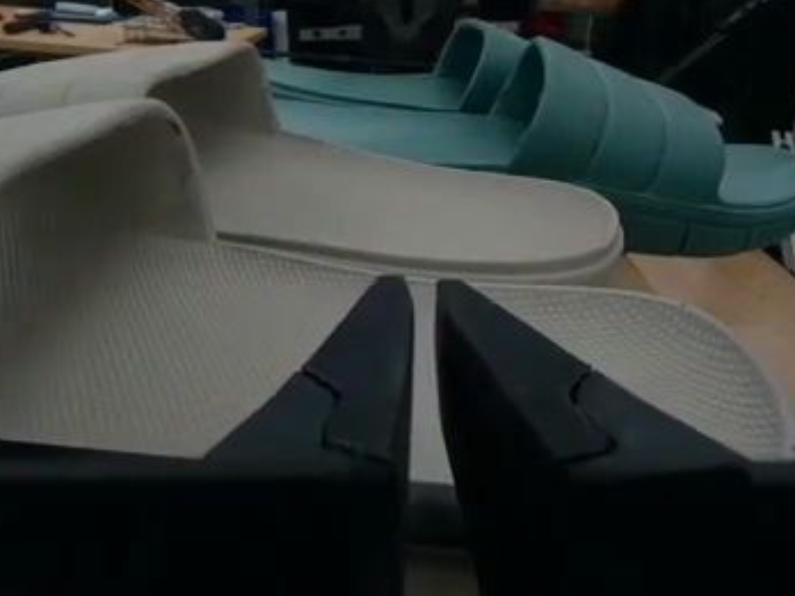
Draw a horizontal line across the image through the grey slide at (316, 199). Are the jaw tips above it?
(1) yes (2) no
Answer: (2) no
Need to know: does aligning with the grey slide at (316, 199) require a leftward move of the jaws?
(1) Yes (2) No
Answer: (1) Yes
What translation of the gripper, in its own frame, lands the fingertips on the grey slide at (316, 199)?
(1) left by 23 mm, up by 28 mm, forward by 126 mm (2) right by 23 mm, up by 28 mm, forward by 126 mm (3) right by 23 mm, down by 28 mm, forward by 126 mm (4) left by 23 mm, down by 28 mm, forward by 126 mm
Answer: (4) left by 23 mm, down by 28 mm, forward by 126 mm
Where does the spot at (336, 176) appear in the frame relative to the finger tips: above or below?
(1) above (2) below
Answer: (1) above
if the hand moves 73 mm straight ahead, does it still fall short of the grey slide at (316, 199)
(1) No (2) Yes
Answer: (2) Yes
